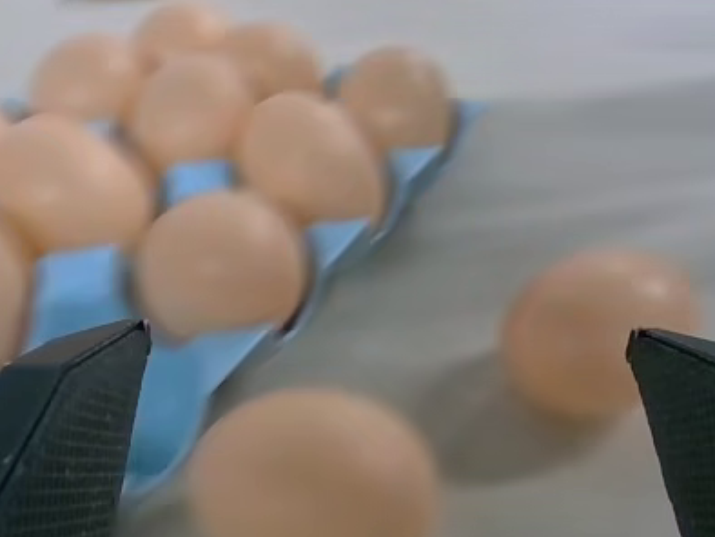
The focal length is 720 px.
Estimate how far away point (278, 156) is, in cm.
20.1
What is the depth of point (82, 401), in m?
0.08
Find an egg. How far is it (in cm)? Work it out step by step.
Pixel: (222, 263)
Edges: (135, 275), (303, 249)
Span in pixels = √((303 - 135)² + (275 - 249)²) = 170 px
Physical span ≈ 4.1 cm
Depth = focal length × physical span / span in pixels = 720 × 4.1 / 170 = 17.4 cm
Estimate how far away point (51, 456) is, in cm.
6.9
